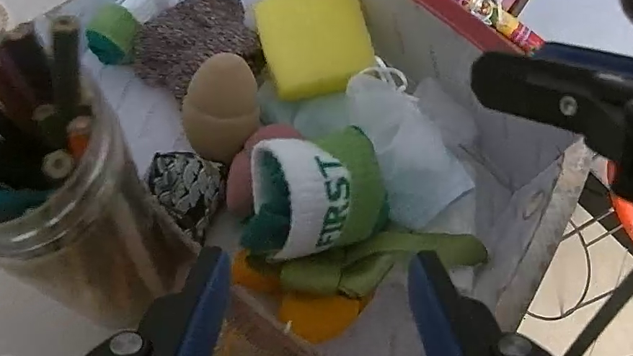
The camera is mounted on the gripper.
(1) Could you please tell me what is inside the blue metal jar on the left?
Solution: The jar is clear, not blue metal; it holds pencil-like sticks.
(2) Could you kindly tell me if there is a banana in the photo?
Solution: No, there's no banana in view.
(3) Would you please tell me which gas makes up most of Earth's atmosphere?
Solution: Nitrogen.
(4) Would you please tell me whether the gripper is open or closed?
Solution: The gripper is open.
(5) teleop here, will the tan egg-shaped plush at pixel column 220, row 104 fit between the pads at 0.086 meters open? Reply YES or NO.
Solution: YES.
